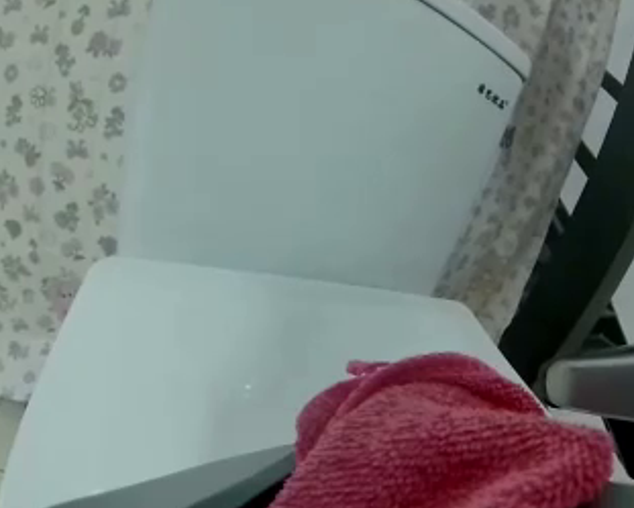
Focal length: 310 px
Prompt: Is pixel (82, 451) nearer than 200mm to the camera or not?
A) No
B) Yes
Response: B)

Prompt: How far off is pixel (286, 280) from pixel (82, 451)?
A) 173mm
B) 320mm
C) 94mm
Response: A)

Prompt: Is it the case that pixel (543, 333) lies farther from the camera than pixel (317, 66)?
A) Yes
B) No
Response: A)

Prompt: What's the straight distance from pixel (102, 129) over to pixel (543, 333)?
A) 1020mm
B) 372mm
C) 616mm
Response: A)

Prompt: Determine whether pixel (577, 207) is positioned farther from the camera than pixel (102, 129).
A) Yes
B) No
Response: A)

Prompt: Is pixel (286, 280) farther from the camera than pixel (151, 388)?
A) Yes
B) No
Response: A)

